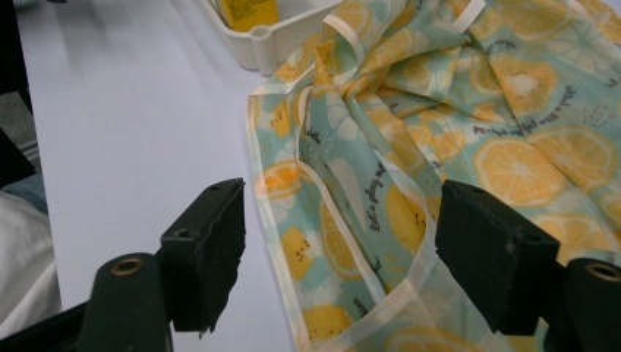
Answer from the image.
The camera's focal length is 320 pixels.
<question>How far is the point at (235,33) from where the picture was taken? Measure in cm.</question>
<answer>It's roughly 23.8 centimetres from the lens.</answer>
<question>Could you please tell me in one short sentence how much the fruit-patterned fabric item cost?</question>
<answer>I'm sorry, but I can't tell its price from the photo.</answer>
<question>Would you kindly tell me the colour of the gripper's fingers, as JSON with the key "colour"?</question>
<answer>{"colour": "black"}</answer>
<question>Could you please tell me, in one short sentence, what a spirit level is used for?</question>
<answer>A spirit level is used to check whether a surface is perfectly horizontal or vertical.</answer>
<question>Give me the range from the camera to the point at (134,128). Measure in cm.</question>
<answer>It's about 25.0 centimetres away.</answer>
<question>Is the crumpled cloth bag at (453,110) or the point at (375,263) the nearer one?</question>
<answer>The point at (375,263) sits closer.</answer>
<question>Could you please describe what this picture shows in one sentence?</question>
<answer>A black two-fingered gripper is held over a crumpled fabric item with a citrus-fruit print, lying on a pale surface near a white container with something yellow in it.</answer>
